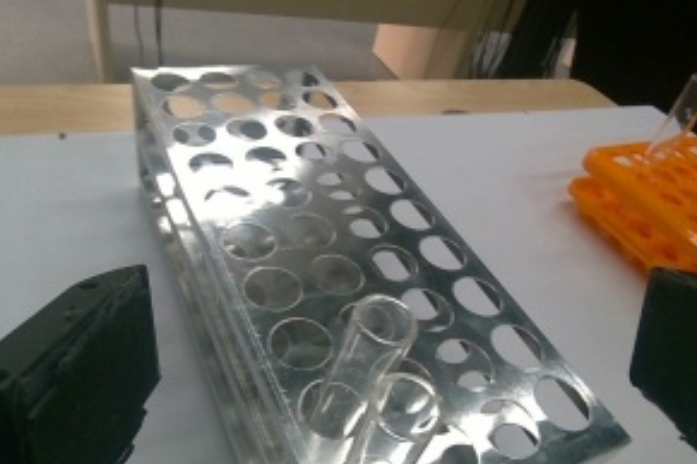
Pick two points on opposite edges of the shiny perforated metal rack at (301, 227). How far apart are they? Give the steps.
True span: about 11.6 cm
Opposite edges: (216, 393), (435, 210)
Span in the image = sqrt((435 - 216)^2 + (393 - 210)^2) = 285 px
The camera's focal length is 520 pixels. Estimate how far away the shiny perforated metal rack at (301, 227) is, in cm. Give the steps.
Depth = focal length * true span / span in the image = 520 * 11.6 / 285 = 21.2 cm
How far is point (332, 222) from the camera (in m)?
0.201
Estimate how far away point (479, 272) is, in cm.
19.9
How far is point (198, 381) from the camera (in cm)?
22.5
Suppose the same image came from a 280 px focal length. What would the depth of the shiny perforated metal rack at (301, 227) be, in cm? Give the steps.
Depth = focal length * true span / span in the image = 280 * 11.6 / 285 = 11.4 cm
